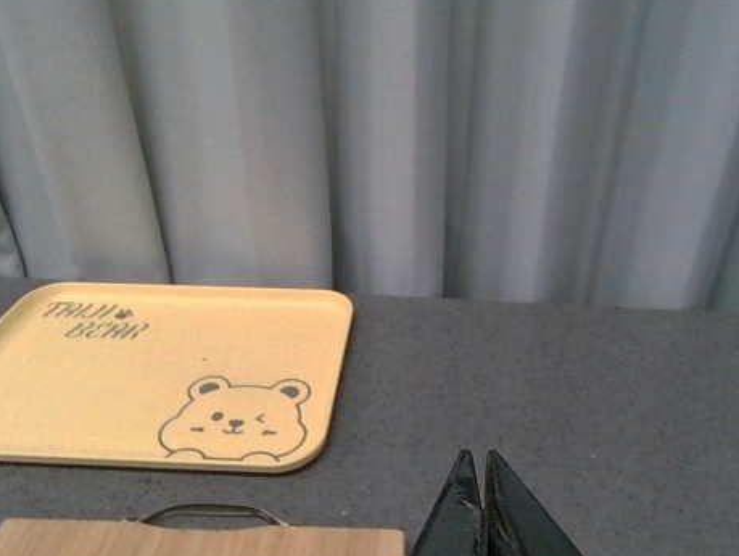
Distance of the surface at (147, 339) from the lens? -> Approximately 56.7 cm.
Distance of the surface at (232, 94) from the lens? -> Approximately 53.0 cm.
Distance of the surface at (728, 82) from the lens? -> Approximately 49.7 cm.
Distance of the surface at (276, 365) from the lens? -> Approximately 52.6 cm.
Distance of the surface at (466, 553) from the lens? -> Approximately 7.3 cm.
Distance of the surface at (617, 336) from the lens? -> Approximately 55.8 cm.
